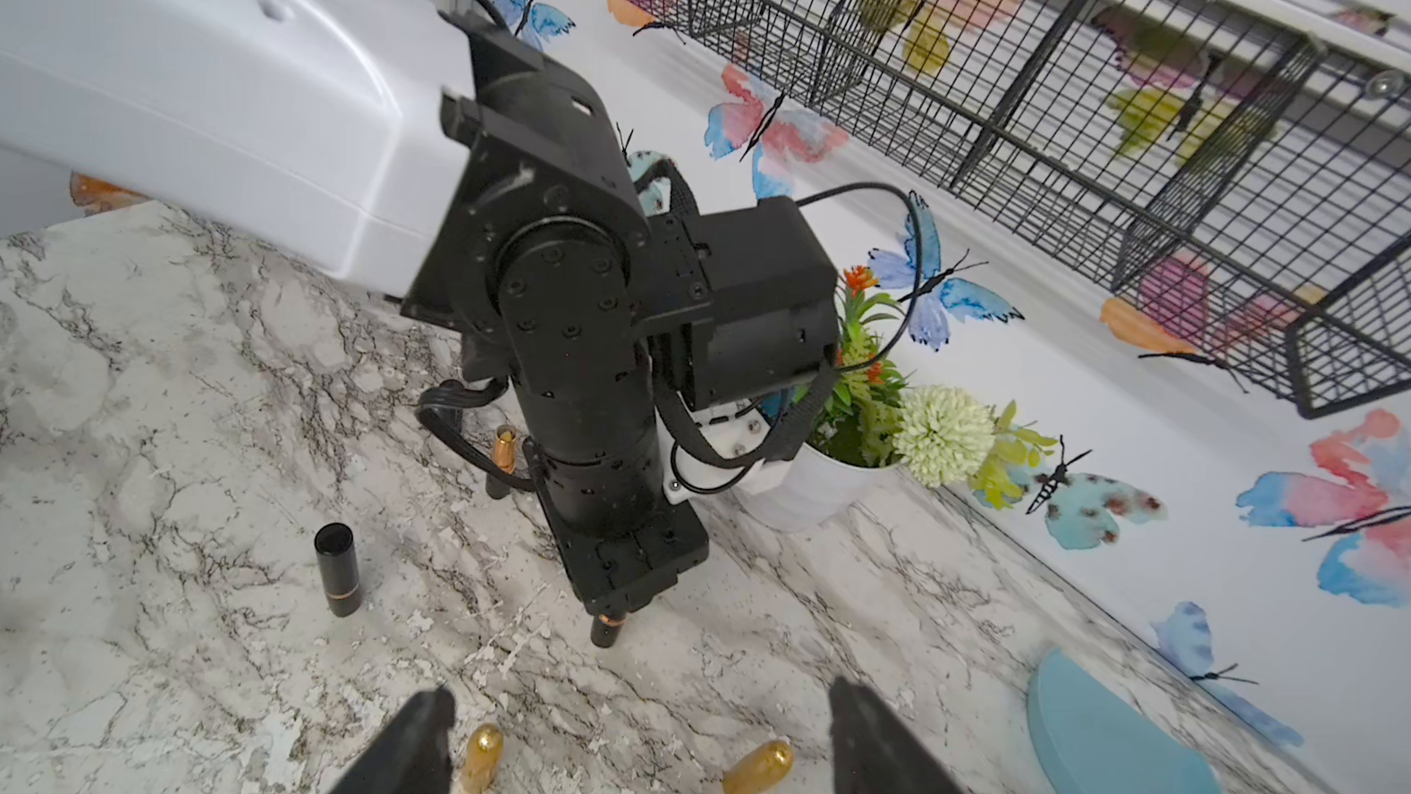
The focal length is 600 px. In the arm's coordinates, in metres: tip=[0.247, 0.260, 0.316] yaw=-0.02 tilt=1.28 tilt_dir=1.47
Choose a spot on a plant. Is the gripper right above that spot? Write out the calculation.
Plant: pixel (866, 410)
Spot straight below the gripper: below the picture
Error right in the picture: about 0.218 m
Error up in the picture: about 0.264 m
Picture right, in the arm's axes = (cos(yaw), sin(yaw)) = (cos(-0.02), sin(-0.02)) = (1.000, -0.020)
Picture up, in the arm's axes = (-sin(yaw), cos(yaw)) = (0.020, 1.000)
Move = error right * picture right + error up * picture up = 0.218 * (1.000, -0.020) + 0.264 * (0.020, 1.000) = (0.223, 0.260) m
New position = tip + move = (0.247, 0.260) + (0.223, 0.260) = (0.470, 0.520) m
Length of the move = sqrt(0.223^2 + 0.260^2) = 0.343 m
Lined up (within 0.02 m)? 0.343 >= 0.02, so no
